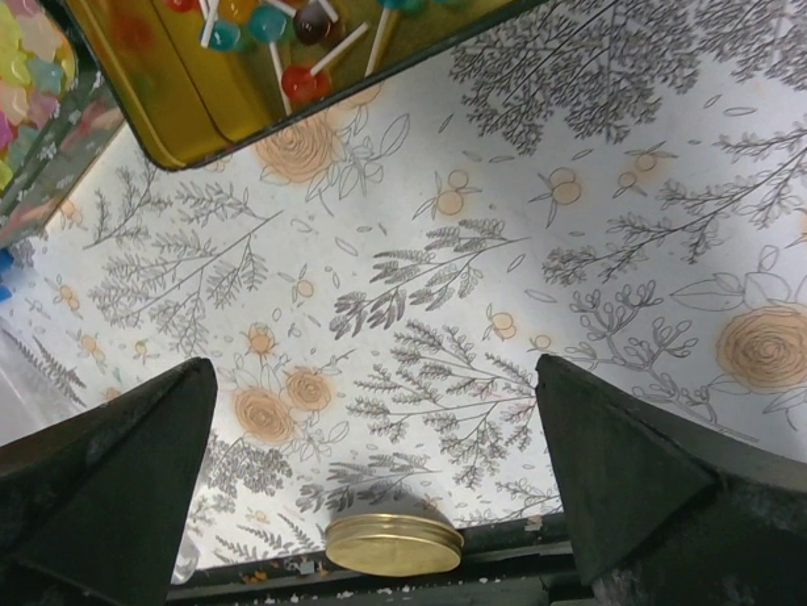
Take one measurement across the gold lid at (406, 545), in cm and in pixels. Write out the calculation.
Actual size: about 7.9 cm
Edge pixels: (326, 545), (460, 545)
Apparent size = 460 - 326 = 134 px
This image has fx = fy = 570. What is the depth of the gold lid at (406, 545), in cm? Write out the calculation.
Depth = focal length * actual size / apparent size = 570 * 7.9 / 134 = 33.6 cm
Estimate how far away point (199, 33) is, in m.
0.23
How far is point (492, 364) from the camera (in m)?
0.28
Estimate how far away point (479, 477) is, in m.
0.31
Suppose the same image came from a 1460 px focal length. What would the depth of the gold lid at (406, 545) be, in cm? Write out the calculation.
Depth = focal length * actual size / apparent size = 1460 * 7.9 / 134 = 86.1 cm
